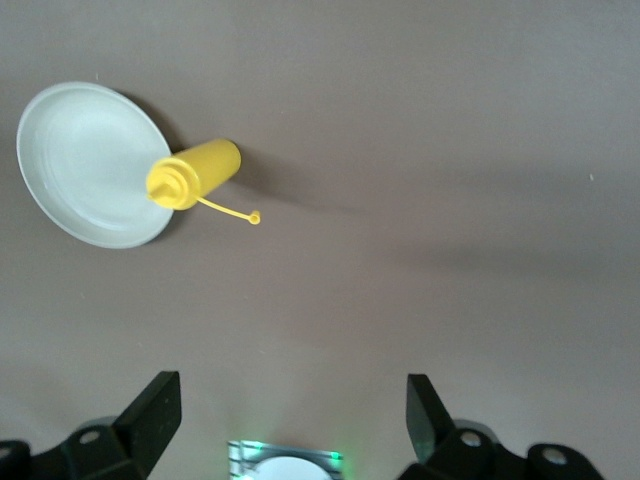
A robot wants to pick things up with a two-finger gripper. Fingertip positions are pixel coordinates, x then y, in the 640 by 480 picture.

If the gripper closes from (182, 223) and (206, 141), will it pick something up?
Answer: Yes

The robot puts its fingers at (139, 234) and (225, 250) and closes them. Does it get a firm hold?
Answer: No

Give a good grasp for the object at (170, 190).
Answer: [[171, 220], [194, 134]]

